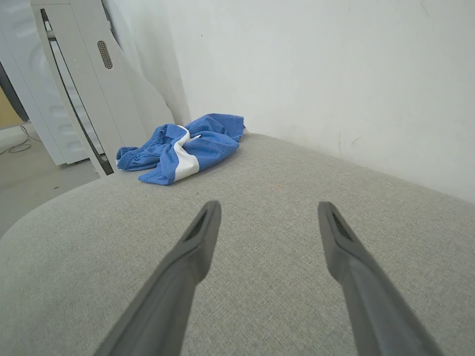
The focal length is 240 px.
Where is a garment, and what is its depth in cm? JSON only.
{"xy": [183, 150], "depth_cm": 39.4}
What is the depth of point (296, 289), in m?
0.194
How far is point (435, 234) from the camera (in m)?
0.241
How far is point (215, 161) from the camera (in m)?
0.399
